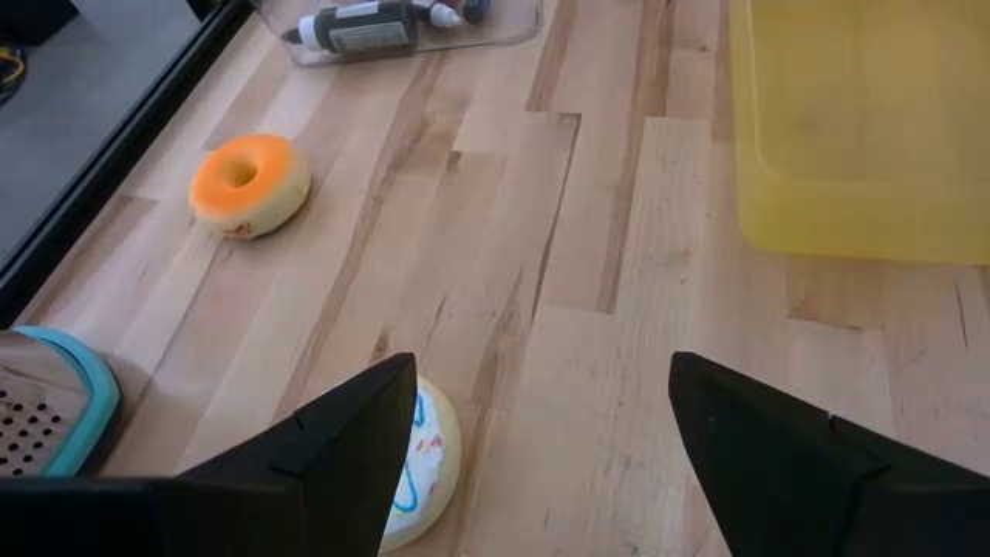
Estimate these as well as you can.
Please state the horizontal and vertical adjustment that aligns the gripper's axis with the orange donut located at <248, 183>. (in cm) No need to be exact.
Left by 18 centimeters / up by 0 centimeters

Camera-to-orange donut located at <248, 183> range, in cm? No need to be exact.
34 centimeters

